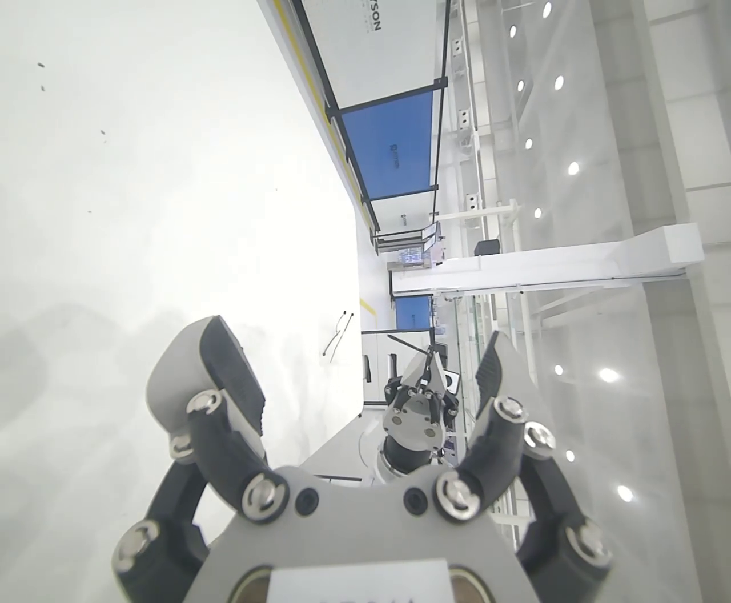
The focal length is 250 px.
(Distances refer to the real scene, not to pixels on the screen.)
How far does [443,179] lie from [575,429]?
4.20 meters

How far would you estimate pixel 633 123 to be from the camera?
112.12 inches

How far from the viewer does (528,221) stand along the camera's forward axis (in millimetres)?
3867

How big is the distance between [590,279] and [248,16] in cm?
370.1

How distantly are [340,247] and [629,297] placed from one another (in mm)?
3889

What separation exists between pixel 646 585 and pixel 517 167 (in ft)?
17.59

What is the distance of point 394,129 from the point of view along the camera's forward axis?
1.82m

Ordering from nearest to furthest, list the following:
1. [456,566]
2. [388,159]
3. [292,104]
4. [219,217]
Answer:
[456,566] → [219,217] → [292,104] → [388,159]

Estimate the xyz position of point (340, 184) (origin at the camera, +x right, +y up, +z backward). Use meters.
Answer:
(-0.042, 0.287, -0.592)

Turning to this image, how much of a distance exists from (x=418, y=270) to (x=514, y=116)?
10.098 ft

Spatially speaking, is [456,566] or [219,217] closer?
[456,566]

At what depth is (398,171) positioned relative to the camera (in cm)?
217.5

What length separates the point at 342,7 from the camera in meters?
1.26

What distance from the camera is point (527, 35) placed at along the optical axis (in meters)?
3.76

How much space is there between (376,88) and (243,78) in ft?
5.84

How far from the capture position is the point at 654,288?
2788mm

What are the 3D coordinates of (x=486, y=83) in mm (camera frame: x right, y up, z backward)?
(2073, 3618, -4107)

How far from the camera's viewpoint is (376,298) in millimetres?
3130

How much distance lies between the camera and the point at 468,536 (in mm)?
54

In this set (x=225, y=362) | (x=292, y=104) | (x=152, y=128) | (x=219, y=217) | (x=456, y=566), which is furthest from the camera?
(x=292, y=104)

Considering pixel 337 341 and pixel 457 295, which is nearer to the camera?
pixel 337 341

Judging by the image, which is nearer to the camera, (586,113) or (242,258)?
(242,258)

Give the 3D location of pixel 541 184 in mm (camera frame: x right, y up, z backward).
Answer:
(2677, 1802, -3715)
